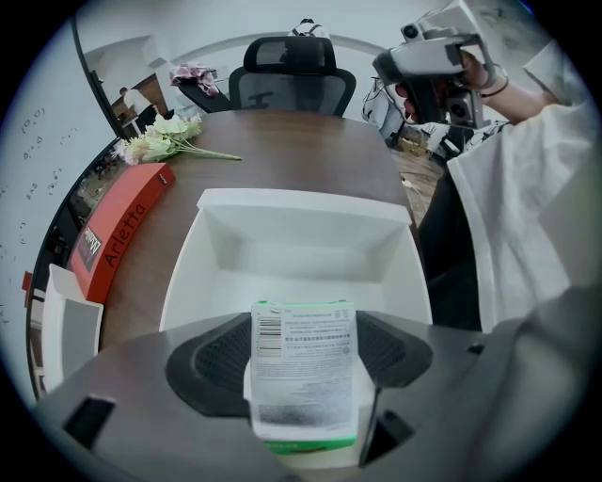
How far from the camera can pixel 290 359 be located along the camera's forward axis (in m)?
0.072

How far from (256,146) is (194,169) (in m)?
0.128

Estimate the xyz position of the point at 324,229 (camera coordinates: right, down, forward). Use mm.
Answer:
(18, -10, 116)

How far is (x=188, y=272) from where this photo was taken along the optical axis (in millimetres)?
82

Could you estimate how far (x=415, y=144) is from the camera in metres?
1.668

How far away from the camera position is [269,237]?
0.131 m

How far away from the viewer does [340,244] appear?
0.442 ft

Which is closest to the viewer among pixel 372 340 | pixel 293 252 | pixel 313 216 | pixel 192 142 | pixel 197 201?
pixel 372 340

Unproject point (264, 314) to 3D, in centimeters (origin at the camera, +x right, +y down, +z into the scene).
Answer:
(-2.4, 4.6, 8.2)

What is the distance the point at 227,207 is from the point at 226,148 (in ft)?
0.798

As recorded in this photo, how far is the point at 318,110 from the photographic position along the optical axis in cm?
42.8

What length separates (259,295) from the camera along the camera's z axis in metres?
0.120

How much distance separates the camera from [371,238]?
0.123 meters

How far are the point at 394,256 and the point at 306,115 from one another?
468 millimetres

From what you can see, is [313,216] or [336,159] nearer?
[313,216]

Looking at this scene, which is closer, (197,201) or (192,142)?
(197,201)

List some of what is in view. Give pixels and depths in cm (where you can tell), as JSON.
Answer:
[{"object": "small white package", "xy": [303, 377]}, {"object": "open white container", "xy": [219, 272], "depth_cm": 12.2}]
